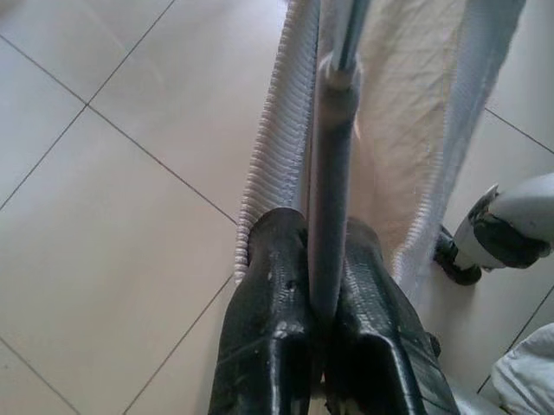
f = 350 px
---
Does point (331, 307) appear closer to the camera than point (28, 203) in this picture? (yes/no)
yes

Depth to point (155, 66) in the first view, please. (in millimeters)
~884 mm

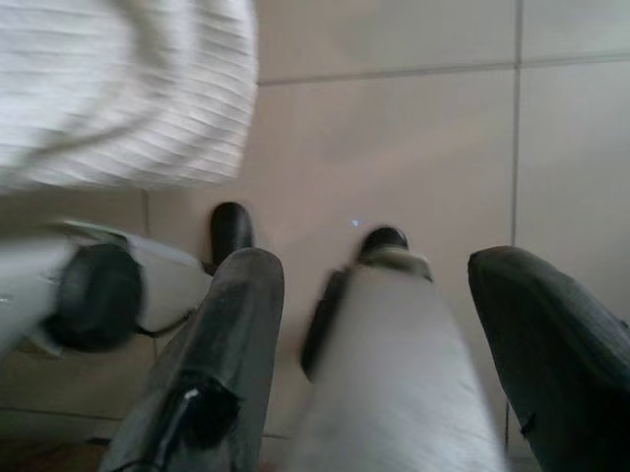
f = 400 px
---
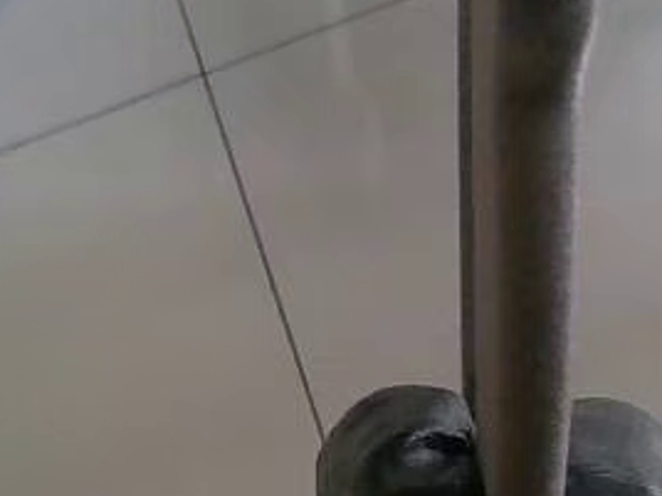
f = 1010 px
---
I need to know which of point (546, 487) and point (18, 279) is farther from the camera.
point (18, 279)

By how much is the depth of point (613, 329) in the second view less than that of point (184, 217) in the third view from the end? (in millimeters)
759 mm

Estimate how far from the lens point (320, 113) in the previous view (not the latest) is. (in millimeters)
~575 mm

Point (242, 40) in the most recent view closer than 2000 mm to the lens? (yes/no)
yes

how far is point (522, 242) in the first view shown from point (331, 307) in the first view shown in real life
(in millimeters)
~489 mm

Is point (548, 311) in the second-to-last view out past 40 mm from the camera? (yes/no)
yes

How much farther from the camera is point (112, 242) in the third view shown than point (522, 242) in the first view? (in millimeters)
438 mm

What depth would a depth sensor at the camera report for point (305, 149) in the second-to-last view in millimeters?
~588 mm

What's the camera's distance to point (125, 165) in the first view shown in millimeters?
~849 mm

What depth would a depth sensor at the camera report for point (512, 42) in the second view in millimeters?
~524 mm

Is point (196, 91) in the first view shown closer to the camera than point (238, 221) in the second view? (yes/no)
no

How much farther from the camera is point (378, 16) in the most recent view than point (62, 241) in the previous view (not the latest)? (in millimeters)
667 mm

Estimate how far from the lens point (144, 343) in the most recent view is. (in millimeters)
~831 mm

